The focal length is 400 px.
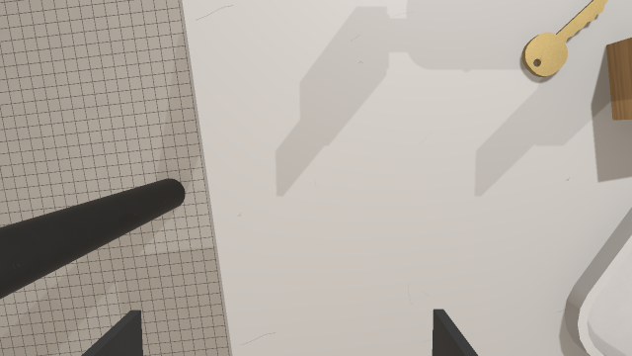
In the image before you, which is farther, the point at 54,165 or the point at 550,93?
the point at 54,165

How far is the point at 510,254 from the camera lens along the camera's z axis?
221 millimetres

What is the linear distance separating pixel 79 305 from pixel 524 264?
4.363ft

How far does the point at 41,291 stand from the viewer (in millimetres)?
1200

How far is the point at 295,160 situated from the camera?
0.709 ft

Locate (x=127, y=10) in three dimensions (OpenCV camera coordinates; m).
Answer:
(-0.524, -0.466, 1.109)

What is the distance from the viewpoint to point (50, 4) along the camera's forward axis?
3.636ft

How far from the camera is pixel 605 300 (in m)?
0.220

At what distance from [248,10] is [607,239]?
0.231 m

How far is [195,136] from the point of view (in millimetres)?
1146

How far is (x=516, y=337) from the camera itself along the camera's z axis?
8.91 inches

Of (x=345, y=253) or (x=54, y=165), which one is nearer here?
(x=345, y=253)

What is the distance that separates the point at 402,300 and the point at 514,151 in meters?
0.102

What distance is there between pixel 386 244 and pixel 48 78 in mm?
1251

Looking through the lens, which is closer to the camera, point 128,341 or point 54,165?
point 128,341

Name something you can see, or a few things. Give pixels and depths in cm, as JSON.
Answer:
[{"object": "key", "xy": [554, 44], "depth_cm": 20.5}]

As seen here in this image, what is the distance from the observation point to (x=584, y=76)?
21.0 centimetres

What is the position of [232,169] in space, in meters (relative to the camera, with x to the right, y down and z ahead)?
(-0.045, -0.005, 0.217)
